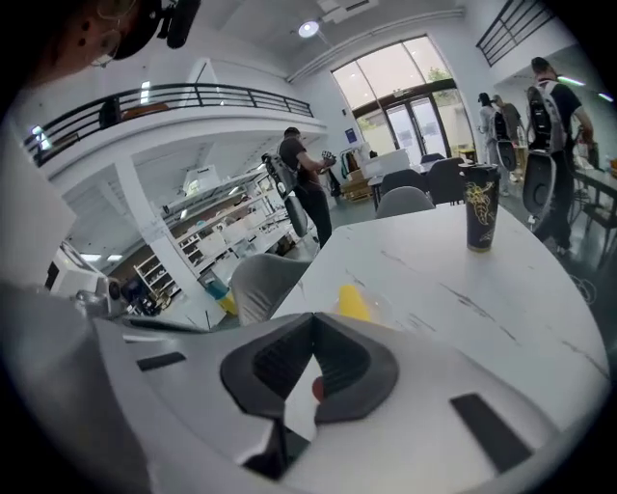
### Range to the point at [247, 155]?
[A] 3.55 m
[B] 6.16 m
[A] 3.55 m

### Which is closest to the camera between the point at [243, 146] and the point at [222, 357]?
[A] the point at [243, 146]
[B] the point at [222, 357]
[B] the point at [222, 357]

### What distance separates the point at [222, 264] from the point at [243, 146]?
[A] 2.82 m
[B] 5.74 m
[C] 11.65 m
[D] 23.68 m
[A] 2.82 m

